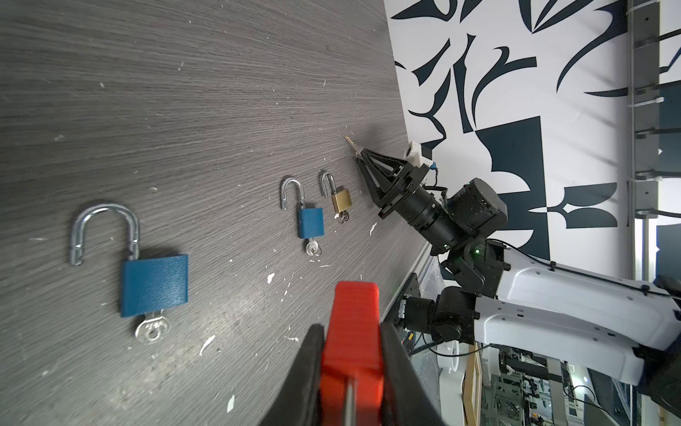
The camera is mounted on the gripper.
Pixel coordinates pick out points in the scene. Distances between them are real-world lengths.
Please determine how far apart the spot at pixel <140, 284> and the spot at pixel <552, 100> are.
Around 749 mm, point to point.
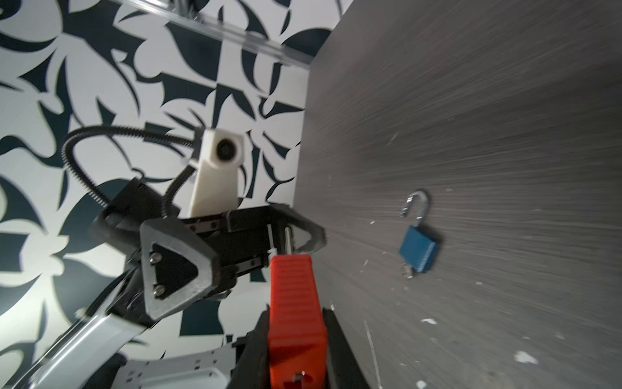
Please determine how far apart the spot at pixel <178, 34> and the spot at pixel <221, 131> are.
Around 679 mm, point to point.
